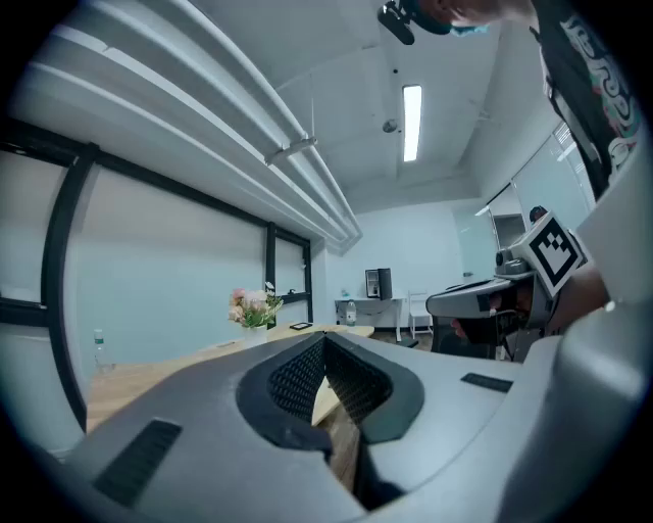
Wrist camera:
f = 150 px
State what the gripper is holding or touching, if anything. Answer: The gripper doesn't appear to be holding anything.
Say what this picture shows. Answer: A fisheye view from a gripper shows a white room with a vase of flowers on a wooden table, frosted panels with dark frames on the left, a desk at the back, and part of a person on the right.
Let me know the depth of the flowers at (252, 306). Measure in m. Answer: About 0.41 m
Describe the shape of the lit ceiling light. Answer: It is a long, narrow rectangle.
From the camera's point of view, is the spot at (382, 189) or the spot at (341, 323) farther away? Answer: The spot at (382, 189)
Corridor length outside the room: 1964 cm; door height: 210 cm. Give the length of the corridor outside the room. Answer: The corridor outside the room is 1964 cm long.
